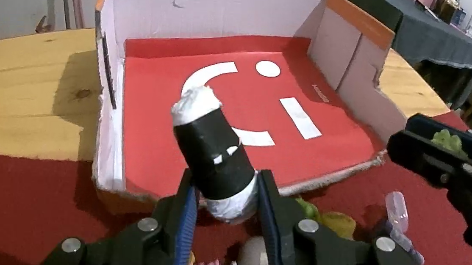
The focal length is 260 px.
(1) What's the actual width across the black-and-white roll?
(A) 23 millimetres (B) 12 millimetres
Solution: A
(2) Estimate the distance from the camera to the black-and-white roll.
(A) 98 millimetres (B) 433 millimetres (C) 910 millimetres (D) 206 millimetres
Solution: A
